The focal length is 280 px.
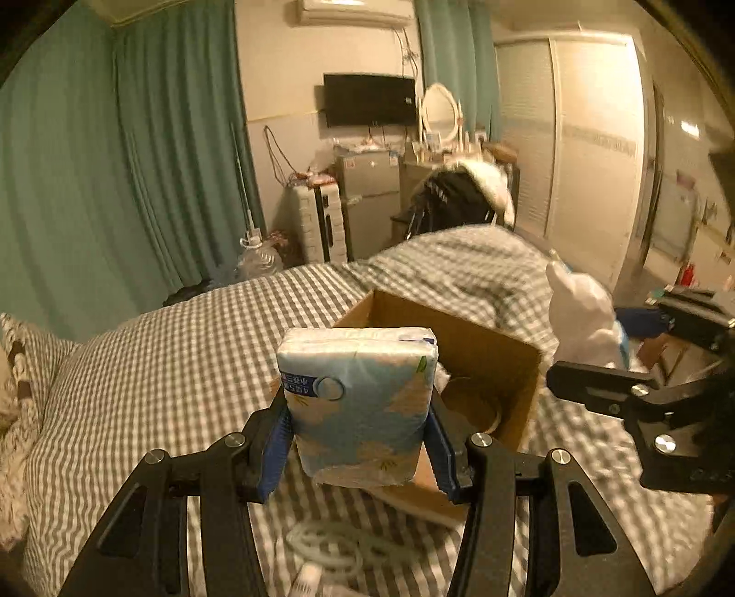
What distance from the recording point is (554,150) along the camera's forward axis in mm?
1569

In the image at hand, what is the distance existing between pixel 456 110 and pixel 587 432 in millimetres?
2459

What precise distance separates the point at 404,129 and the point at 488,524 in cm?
236.9

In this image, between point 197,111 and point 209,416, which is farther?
point 197,111

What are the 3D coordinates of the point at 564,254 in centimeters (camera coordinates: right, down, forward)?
(171.2, -49.8, 184.8)

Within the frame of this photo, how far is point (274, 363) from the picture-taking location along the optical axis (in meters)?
0.40

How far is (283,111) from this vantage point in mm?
1540

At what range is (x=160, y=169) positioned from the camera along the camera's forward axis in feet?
4.66

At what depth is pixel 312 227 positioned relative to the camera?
1.65 meters

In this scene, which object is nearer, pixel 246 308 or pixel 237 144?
pixel 246 308

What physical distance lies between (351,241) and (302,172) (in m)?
0.64

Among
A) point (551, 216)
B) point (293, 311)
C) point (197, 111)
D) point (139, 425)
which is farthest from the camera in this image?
point (551, 216)

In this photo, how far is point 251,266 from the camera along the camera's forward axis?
1432 mm

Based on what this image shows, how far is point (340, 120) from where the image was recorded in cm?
166.0

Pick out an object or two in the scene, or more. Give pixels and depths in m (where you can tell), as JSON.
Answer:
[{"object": "tissue pack", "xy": [359, 404], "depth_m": 0.088}, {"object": "open cardboard box", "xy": [487, 363], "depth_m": 0.294}, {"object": "white cable", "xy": [331, 547]}, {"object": "checked bedspread", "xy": [152, 368], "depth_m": 0.392}]

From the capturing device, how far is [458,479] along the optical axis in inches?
2.35

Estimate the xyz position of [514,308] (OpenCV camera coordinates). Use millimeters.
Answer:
(231, -8, 373)

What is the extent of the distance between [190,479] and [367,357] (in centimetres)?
6.3
